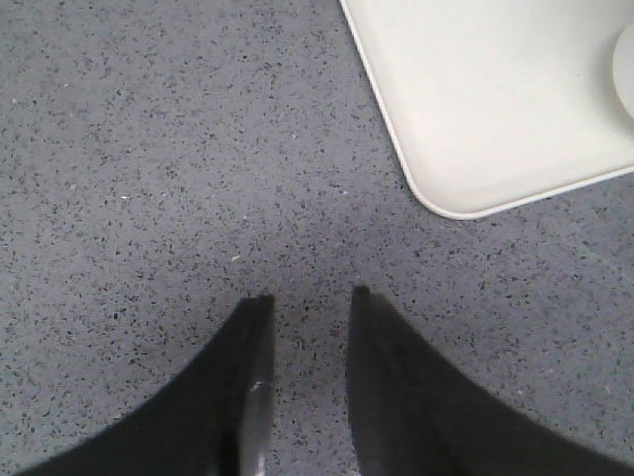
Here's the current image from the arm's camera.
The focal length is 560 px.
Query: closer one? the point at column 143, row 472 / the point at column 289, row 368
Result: point at column 143, row 472
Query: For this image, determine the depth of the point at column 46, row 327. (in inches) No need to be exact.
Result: 13
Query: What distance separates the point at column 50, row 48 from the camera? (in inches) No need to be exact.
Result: 15
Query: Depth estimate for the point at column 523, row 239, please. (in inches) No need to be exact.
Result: 13
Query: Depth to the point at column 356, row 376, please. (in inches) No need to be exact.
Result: 4
